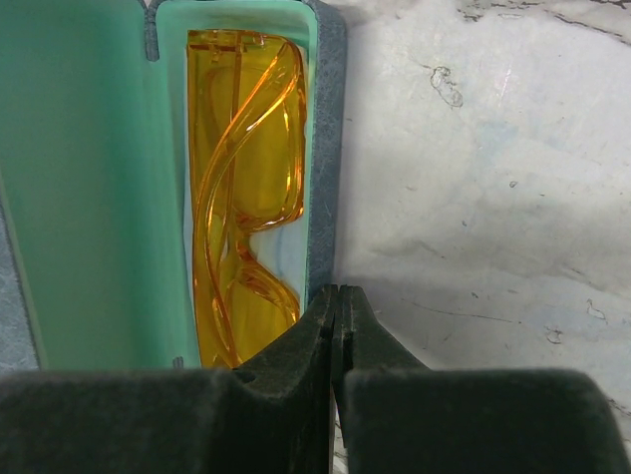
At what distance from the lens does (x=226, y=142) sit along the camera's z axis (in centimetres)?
14.8

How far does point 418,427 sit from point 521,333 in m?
0.108

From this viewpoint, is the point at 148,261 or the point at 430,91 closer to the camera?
the point at 430,91

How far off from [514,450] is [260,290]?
13.7 cm

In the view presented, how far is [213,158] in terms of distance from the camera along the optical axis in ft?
0.498

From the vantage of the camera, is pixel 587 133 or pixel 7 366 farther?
pixel 7 366

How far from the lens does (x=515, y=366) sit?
0.127 meters

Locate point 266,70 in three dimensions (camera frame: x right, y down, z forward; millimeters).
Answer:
(-15, -51, 136)

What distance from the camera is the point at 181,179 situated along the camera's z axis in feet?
0.529

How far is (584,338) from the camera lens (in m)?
0.113

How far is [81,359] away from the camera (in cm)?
15.2

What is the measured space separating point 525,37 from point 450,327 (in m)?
0.086

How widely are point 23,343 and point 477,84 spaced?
0.148 m

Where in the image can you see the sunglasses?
(244,178)

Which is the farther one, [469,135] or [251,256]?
[251,256]

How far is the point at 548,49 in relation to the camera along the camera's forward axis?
0.099 meters

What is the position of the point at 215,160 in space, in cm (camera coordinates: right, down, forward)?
(-3.3, -2.6, 15.1)

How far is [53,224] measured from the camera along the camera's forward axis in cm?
13.3
